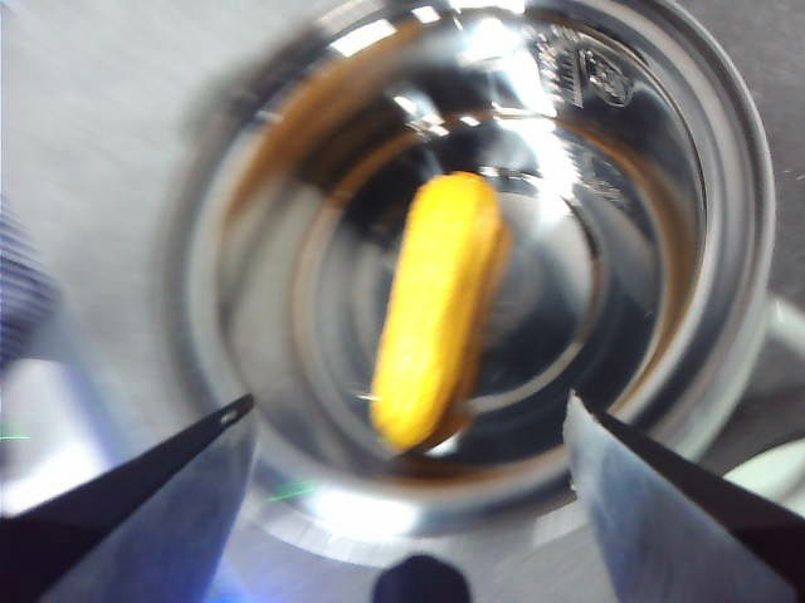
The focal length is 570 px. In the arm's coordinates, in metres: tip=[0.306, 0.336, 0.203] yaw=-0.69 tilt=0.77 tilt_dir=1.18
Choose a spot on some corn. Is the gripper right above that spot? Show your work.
Corn: at (443, 283)
Where the gripper would land: (504, 468)
Offset right in the image: about -0.011 m
Offset up in the image: about 0.068 m
Image right, in the arm's axes = (cos(yaw), sin(yaw)) = (cos(-0.69), sin(-0.69)) = (0.771, -0.637)
Image up, in the arm's axes = (-sin(yaw), cos(yaw)) = (0.637, 0.771)
Move = offset right * image right + offset up * image up = -0.011 * (0.771, -0.637) + 0.068 * (0.637, 0.771) = (0.035, 0.059) m
Target = tip + move = (0.306, 0.336) + (0.035, 0.059) = (0.341, 0.395) m
Length of the move = sqrt(0.035^2 + 0.059^2) = 0.069 m
Lined up (within 0.02 m)? 0.069 >= 0.02, so no
